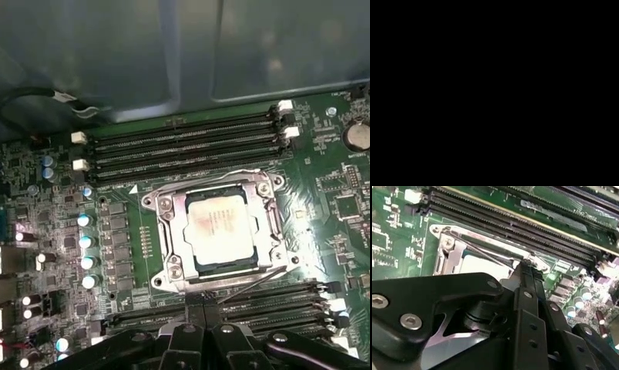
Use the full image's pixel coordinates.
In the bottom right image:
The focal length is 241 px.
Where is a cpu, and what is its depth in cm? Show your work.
Position in the image: (479, 262)
Opposite edges: (461, 263), (508, 272)
Size in the image = √((508 − 461)² + (272 − 263)²) = 48 px
Actual size ≈ 4.0 cm
Distance = focal length × actual size / size in the image = 241 × 4.0 / 48 = 20.1 cm
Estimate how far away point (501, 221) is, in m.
0.174
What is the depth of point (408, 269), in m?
0.219
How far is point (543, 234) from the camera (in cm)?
17.7
